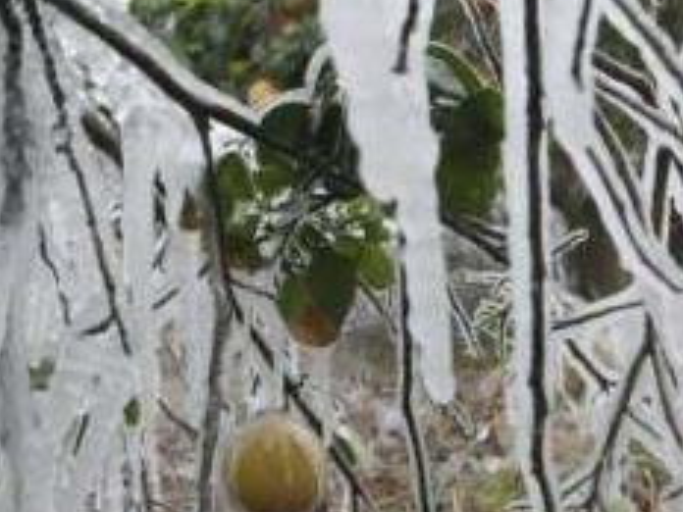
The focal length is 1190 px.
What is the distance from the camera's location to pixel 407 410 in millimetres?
706

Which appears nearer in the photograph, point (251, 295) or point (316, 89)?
point (316, 89)

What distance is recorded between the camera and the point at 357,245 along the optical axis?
666 mm

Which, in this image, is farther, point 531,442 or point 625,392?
point 625,392

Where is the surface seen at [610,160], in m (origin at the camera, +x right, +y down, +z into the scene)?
(0.09, -0.03, 0.42)

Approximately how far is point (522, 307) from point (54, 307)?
1.72 feet

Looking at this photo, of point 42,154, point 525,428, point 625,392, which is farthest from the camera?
point 625,392

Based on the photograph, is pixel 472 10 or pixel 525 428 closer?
pixel 525 428

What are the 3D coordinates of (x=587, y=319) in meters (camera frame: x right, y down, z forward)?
(0.14, 0.04, 0.71)

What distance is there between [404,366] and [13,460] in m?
0.23

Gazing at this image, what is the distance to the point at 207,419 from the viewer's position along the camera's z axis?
2.01ft

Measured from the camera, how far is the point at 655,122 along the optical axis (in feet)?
2.06

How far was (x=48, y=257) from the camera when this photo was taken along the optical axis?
2.40 feet

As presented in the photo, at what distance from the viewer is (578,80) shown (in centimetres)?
34

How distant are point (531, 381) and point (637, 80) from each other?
0.41 meters

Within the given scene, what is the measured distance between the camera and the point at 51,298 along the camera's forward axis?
2.76 feet

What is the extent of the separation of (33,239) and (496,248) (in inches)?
10.0

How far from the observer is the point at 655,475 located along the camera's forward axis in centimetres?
150

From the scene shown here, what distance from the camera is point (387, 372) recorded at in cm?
247

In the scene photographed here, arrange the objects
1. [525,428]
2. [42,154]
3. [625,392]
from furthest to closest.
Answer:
[625,392] > [42,154] > [525,428]

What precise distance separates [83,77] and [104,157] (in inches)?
2.3

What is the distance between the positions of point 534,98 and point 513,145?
0.01 metres

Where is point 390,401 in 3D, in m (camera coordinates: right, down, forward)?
(0.09, 0.30, 2.47)
